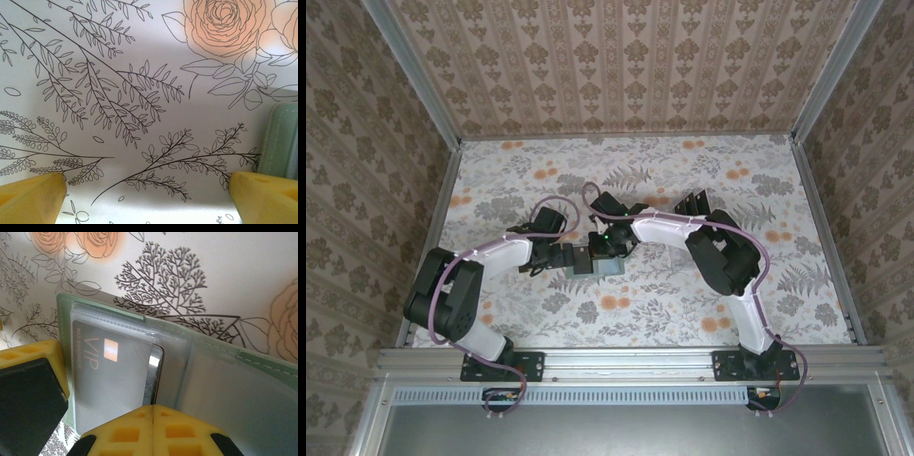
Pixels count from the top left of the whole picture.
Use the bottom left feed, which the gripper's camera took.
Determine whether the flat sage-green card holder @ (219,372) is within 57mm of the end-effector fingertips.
yep

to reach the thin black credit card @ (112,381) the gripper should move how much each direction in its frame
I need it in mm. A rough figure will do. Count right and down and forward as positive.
[-23, -8, 15]

